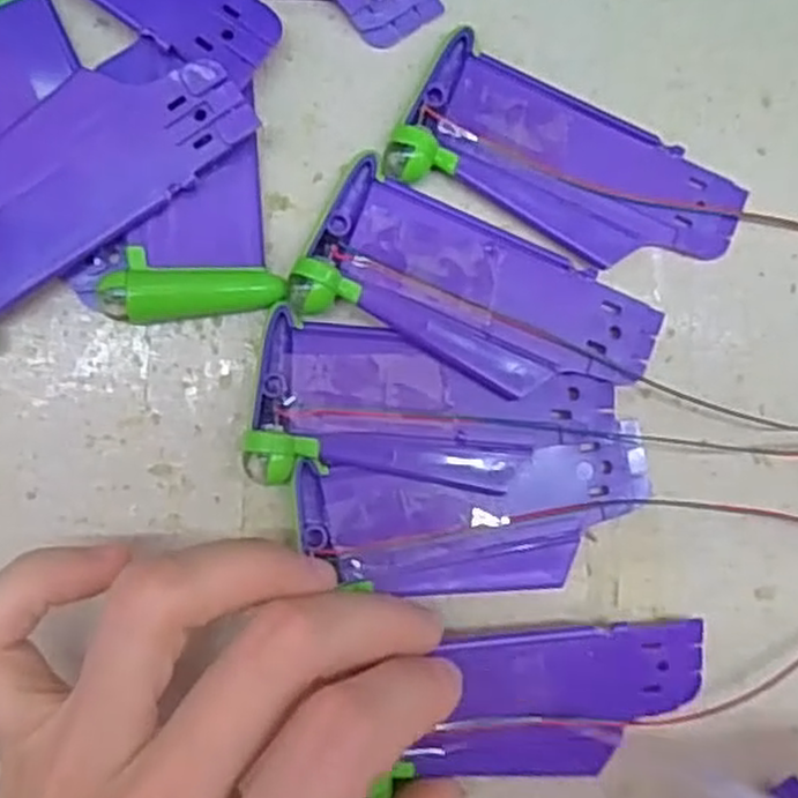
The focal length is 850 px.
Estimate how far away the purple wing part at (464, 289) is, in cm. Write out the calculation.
Endpoints: (329, 205), (640, 377)
Physical size ≈ 9.0 cm
Size in the image = √((640 − 329)² + (377 − 205)²) = 355 px
Depth = focal length × physical size / size in the image = 850 × 9.0 / 355 = 21.5 cm
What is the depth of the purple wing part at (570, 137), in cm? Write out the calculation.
Endpoints: (423, 84), (724, 253)
Physical size ≈ 9.0 cm
Size in the image = √((724 − 423)² + (253 − 84)²) = 345 px
Depth = focal length × physical size / size in the image = 850 × 9.0 / 345 = 22.2 cm
